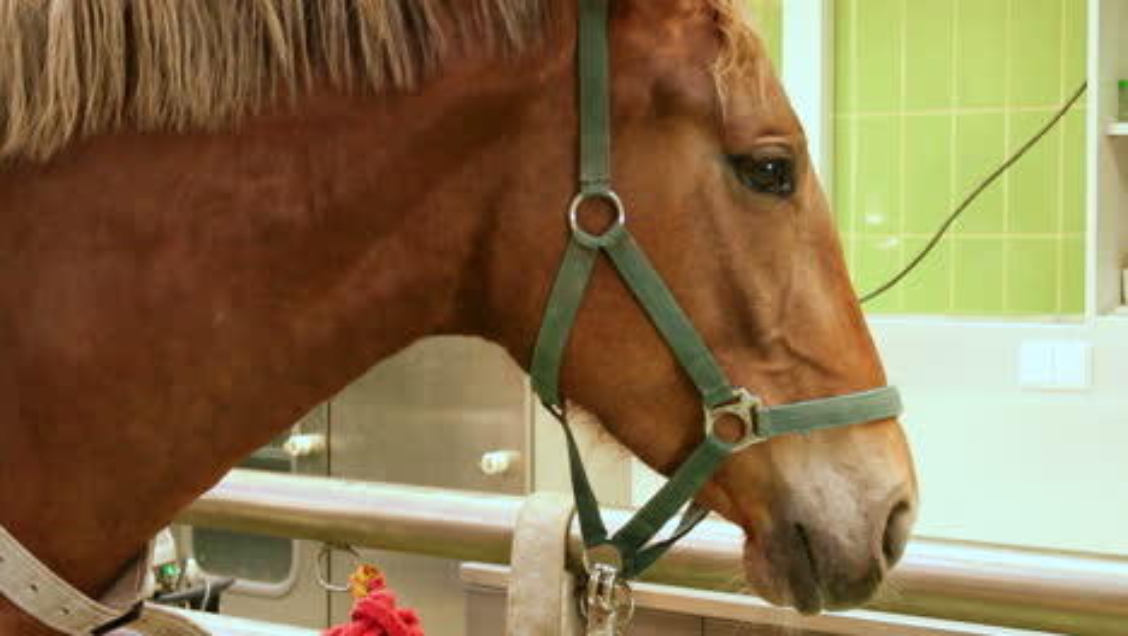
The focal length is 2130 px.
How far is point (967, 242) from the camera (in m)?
3.689
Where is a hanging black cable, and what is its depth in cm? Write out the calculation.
Pixel: (974, 198)
Edges: (861, 302), (1088, 83)
Size in pixels = √((1088 − 861)² + (302 − 83)²) = 315 px
True size ≈ 54.7 cm
Depth = focal length × true size ÷ size in pixels = 2130 × 54.7 ÷ 315 = 369.9 cm
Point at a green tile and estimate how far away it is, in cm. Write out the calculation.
Pixel: (1035, 179)
Edges: (1035, 114), (1035, 232)
Size in pixels = 232 − 114 = 118 px
True size ≈ 20.1 cm
Depth = focal length × true size ÷ size in pixels = 2130 × 20.1 ÷ 118 = 362.8 cm
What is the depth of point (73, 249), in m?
1.995
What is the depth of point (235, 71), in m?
2.005
